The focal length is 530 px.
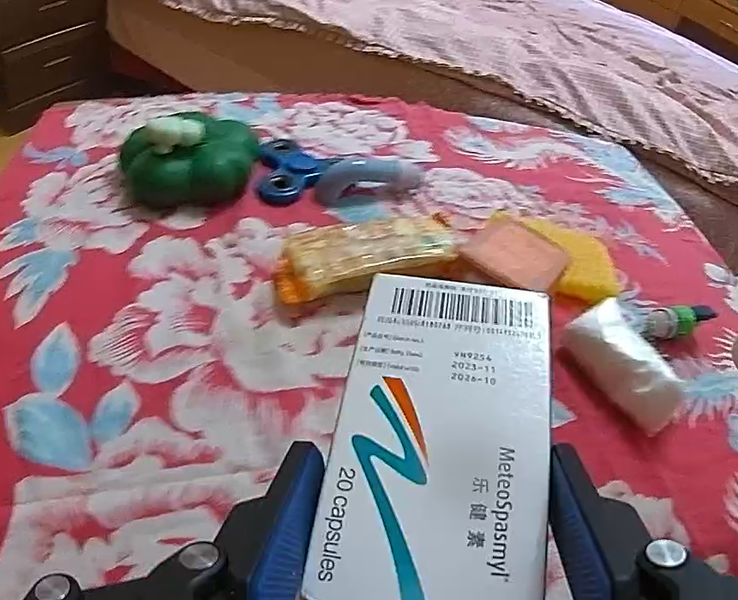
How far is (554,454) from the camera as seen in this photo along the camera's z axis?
10.7cm

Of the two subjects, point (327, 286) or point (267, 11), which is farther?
point (267, 11)

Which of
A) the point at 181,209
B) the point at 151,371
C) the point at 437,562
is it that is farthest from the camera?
the point at 181,209

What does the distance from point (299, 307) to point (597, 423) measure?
0.156 meters

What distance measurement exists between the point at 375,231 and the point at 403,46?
0.791m

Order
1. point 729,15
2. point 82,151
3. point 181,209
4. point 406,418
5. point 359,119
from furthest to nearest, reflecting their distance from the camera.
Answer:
point 729,15, point 359,119, point 82,151, point 181,209, point 406,418

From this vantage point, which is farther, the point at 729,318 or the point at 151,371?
the point at 729,318

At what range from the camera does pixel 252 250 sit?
0.283 meters

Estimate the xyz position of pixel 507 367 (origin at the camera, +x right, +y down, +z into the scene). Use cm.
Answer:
(3.2, 1.6, 12.0)

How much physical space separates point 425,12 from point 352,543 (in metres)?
1.105

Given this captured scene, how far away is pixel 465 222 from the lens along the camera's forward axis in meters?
0.336

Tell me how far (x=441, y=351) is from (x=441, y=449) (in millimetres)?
25

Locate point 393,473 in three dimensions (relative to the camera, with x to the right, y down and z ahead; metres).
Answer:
(0.005, 0.036, 0.106)

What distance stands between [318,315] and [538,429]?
16.2 cm

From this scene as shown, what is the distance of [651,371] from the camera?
0.222m

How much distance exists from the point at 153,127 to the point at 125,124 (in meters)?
0.114

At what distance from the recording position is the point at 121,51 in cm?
142.7

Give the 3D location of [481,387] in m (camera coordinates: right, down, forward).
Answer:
(0.026, 0.020, 0.118)

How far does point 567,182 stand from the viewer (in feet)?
1.344

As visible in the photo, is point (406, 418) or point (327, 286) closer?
point (406, 418)

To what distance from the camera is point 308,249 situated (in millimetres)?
266

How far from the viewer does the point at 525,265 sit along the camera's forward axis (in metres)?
0.238

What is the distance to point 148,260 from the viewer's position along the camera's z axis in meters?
0.267
